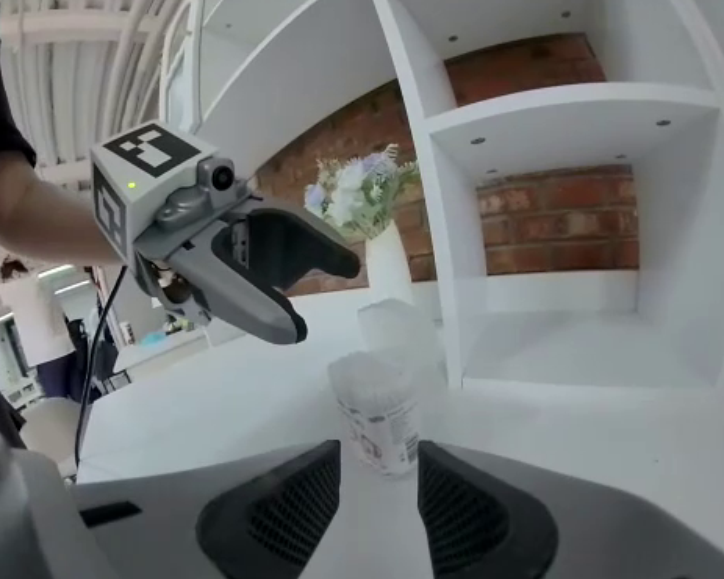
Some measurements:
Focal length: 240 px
Question: distance from camera to point (354, 294), in mm?
Answer: 575

Question: How far away does point (311, 132) sit from the point where this was shot, in mm?
Answer: 639

Question: Taking 400 mm as the threshold, is point (488, 421) beyond it from the camera? (yes/no)
Answer: No

Question: Is point (579, 443) less than 300 mm out from the lens? (yes/no)
Answer: Yes

Question: Depth reading at point (308, 115), in mm?
Answer: 499

Question: please estimate depth for point (233, 434)
(in mm)
Answer: 221

Question: Tell me how far into the scene point (291, 365) sits, measured from the camera. (in mm)
Answer: 394

